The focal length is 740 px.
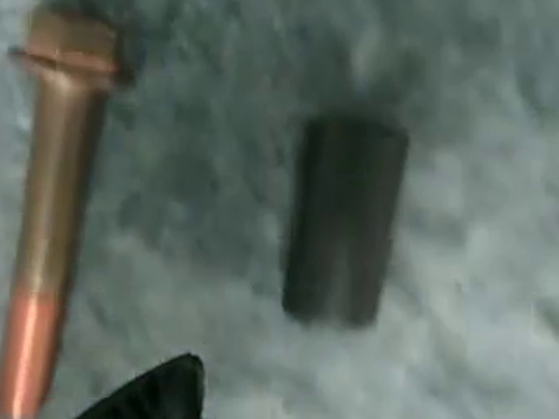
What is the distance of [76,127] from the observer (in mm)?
134

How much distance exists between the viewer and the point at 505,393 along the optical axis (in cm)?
15.5

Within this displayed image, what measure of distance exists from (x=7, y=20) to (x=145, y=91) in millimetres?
28

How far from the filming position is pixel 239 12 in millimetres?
139

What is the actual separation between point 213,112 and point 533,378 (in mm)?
85

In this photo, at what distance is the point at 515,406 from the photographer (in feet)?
0.510

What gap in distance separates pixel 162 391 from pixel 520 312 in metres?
0.078

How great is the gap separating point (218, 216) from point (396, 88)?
4.2cm

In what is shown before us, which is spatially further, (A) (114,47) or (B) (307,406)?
(B) (307,406)

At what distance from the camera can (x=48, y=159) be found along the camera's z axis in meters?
0.135

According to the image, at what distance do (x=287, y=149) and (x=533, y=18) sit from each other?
5.1 centimetres

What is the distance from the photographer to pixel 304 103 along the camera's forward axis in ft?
0.467

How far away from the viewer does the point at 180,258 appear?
147mm

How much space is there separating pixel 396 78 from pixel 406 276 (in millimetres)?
39

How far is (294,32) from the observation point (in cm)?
14.0

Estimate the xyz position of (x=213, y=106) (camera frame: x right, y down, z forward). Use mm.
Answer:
(-13, -20, 142)

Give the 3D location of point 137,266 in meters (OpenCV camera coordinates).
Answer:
(-0.028, 0.011, 0.147)

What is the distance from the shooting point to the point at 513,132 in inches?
5.71

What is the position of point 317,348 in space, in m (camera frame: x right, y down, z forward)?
(0.008, 0.029, 0.152)
